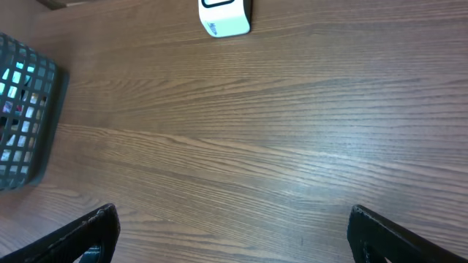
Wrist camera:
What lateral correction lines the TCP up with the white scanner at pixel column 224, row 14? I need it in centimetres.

Left by 1.5 centimetres

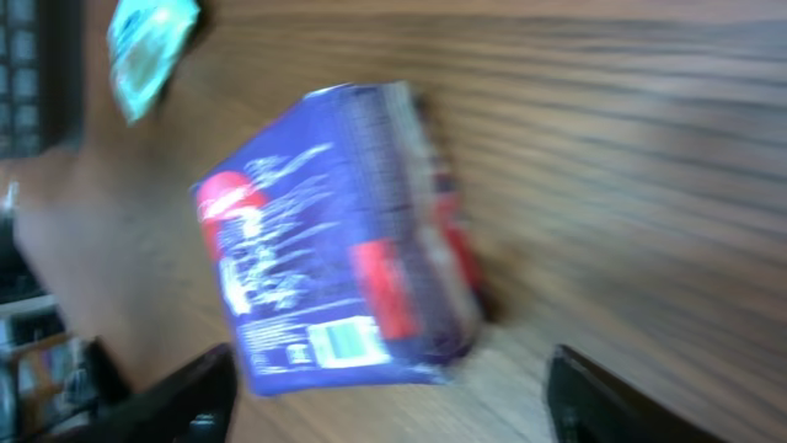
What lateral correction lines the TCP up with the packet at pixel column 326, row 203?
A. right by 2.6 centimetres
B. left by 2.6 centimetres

B.

